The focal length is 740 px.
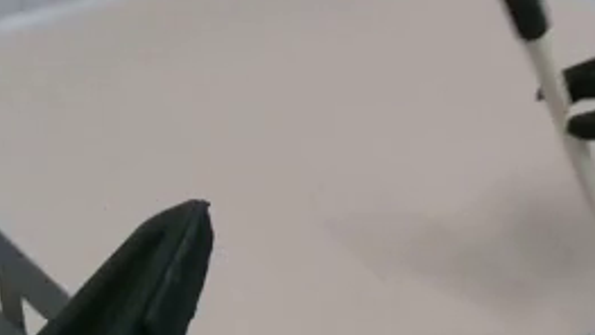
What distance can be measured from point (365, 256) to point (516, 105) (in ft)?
1.093

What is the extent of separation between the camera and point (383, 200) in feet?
2.123

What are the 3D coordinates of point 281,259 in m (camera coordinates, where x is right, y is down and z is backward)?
(-0.011, 0.071, -0.576)

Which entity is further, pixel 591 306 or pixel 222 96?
pixel 222 96

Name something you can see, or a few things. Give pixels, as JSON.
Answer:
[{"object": "knife", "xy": [537, 53]}]

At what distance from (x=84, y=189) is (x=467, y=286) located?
30.5 centimetres

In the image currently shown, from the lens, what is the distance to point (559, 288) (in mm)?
590

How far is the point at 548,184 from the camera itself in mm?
708

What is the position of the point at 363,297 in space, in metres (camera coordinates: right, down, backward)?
(0.049, 0.098, -0.552)

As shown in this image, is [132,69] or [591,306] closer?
[591,306]

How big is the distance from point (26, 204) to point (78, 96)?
148 millimetres

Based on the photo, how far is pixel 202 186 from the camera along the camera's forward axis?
24.65 inches

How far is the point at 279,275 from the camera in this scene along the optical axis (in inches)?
22.12

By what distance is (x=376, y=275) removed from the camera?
0.574m

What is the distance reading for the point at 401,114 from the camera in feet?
2.505

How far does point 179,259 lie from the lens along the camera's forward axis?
120mm

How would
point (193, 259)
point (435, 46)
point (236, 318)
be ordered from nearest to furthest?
1. point (193, 259)
2. point (236, 318)
3. point (435, 46)

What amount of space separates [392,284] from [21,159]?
0.995ft
